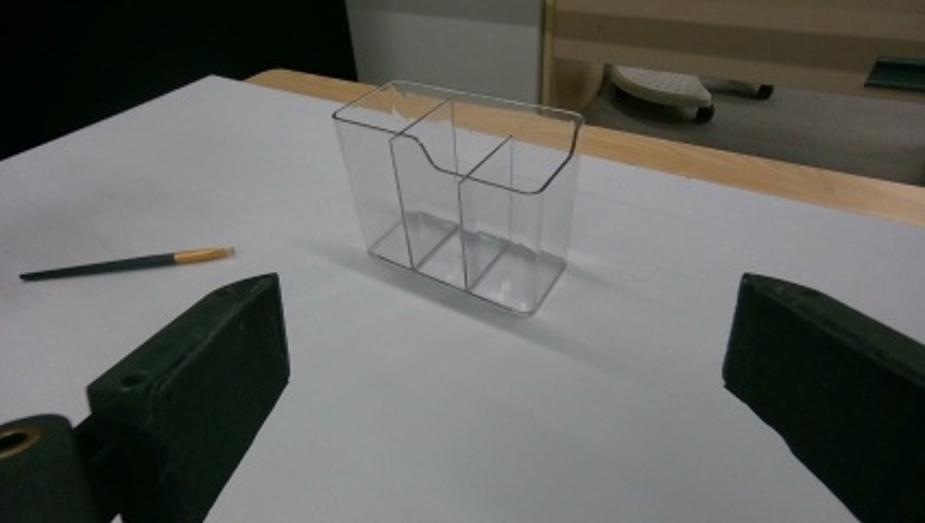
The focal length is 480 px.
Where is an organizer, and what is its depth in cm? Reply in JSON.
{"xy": [465, 197], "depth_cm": 24.1}
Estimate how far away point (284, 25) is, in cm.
143.4
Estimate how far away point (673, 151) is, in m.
0.441
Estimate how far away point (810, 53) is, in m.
1.112
